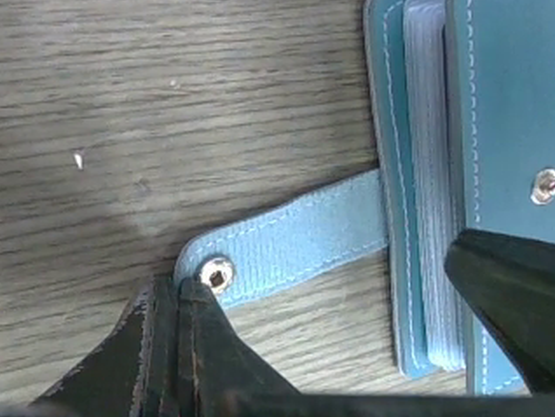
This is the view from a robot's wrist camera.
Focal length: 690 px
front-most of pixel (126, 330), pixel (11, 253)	Pixel (126, 330)
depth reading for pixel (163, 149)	14.2 centimeters
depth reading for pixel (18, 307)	13.5 centimeters
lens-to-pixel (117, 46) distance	13.1 centimeters
